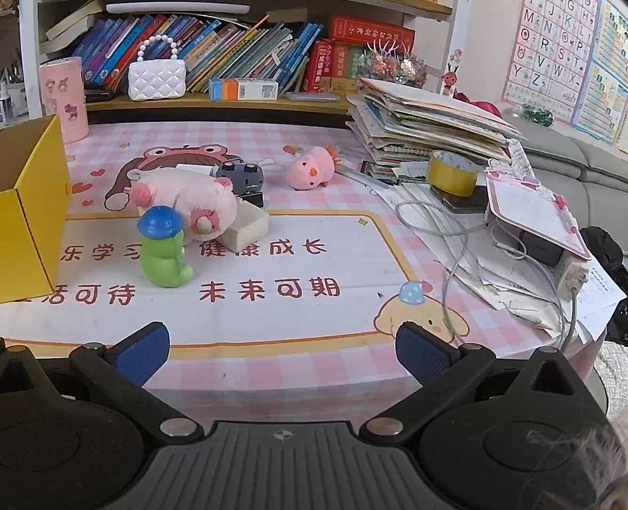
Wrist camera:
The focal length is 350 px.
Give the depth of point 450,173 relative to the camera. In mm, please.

522 mm

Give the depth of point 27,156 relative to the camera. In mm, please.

361 mm

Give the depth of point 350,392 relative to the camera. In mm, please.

277 mm

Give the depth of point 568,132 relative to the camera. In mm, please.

1199 mm

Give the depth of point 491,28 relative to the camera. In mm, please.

920 mm

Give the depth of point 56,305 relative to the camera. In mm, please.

269 mm

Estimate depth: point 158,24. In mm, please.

602 mm

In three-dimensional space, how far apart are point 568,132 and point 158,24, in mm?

1608 mm

